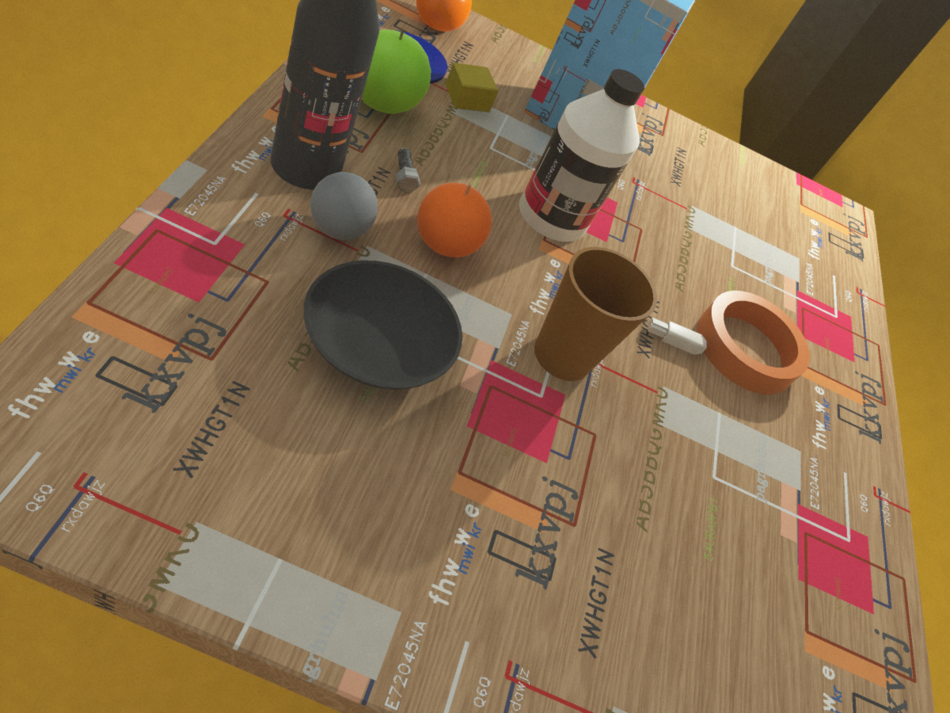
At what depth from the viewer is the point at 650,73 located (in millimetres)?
757

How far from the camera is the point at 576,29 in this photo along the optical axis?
2.488ft

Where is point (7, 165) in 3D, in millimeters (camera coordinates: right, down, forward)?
(-849, -347, 1429)

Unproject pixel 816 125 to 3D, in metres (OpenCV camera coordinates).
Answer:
(0.884, -0.597, 2.036)

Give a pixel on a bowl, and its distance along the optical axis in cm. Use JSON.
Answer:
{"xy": [382, 325], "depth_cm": 58.7}

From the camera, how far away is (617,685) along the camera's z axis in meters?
0.481

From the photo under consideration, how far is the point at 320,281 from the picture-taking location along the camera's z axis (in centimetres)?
56.2

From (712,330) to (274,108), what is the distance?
0.436 metres

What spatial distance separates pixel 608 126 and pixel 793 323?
0.849ft

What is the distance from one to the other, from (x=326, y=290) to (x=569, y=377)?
198mm

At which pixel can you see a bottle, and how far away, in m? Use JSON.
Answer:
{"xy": [583, 159], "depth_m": 0.657}

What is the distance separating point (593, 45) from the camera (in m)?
0.762

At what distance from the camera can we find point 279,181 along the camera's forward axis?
649 mm

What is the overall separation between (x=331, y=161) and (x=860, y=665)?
0.545 metres

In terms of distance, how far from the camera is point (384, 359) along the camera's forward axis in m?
0.568

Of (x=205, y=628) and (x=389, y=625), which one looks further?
(x=389, y=625)

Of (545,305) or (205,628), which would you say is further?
(545,305)

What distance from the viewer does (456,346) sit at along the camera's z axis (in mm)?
569

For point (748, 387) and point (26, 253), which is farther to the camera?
point (26, 253)
